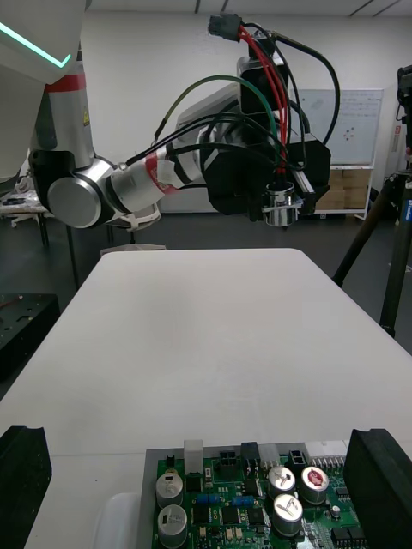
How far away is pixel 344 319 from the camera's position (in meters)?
0.757

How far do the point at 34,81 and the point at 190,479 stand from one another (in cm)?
34.7

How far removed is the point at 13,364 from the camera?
1.708 metres

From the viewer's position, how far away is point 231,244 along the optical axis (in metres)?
3.690

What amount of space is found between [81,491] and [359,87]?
5.421 metres

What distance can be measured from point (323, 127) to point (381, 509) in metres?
4.568

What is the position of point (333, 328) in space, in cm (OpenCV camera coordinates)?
(28.3, 11.5, 72.1)

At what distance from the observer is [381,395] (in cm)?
52.7

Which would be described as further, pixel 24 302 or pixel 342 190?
pixel 342 190

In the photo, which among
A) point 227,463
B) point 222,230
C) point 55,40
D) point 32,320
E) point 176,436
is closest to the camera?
point 227,463

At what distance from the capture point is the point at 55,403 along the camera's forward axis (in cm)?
51.8

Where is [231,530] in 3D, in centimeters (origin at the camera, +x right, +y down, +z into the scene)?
(1.9, 16.2, 21.1)

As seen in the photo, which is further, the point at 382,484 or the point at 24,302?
the point at 24,302

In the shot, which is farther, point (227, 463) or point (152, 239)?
point (152, 239)

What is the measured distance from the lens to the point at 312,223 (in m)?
4.561

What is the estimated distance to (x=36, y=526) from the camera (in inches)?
13.69

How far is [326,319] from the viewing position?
2.486 feet

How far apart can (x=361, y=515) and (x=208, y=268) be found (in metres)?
0.981

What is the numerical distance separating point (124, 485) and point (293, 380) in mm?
310

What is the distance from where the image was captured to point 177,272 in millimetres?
1047

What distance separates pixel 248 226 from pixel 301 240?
2.812 ft

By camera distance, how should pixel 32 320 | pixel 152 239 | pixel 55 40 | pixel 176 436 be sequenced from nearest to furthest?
pixel 55 40 < pixel 176 436 < pixel 32 320 < pixel 152 239

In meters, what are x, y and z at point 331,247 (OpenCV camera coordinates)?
(1.378, -0.297, 3.558)
